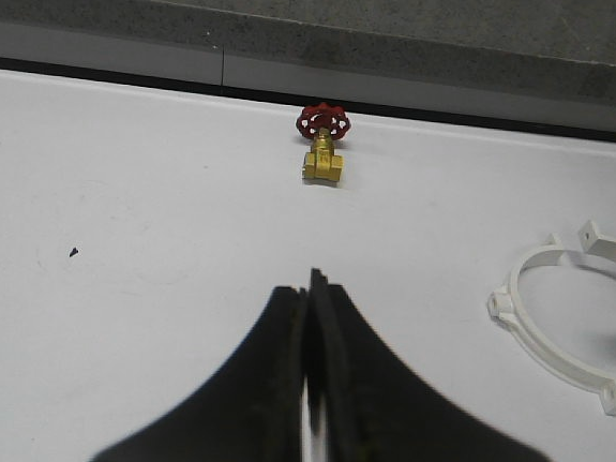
- Need depth of the spot at x=246, y=287 from the camera. Answer in metres. Answer in a sentence.
- That's 0.397 metres.
- Tell me the distance between the spot at x=310, y=240 and the spot at x=599, y=50. Answer in metres. Tell me briefly.
- 0.367 metres
- More than 1.2 metres between the camera and the spot at x=352, y=10? Write 1 for yes and 0 for no.
- 0
- Okay, how far behind the spot at x=283, y=255 does the spot at x=599, y=50 sit (metres)? Tell me briefly.
- Estimated 0.112 metres.
- depth from camera for the spot at x=350, y=420
Answer in metres. Tell me briefly.
- 0.069 metres from the camera.
